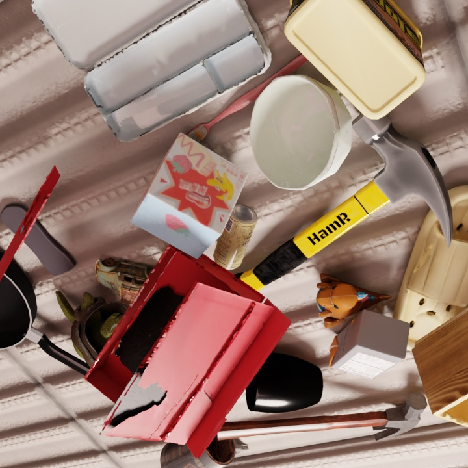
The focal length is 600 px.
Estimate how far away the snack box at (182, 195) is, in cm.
67.8
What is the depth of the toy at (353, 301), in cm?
74.7
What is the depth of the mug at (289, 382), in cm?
87.7
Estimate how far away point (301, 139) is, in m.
0.59
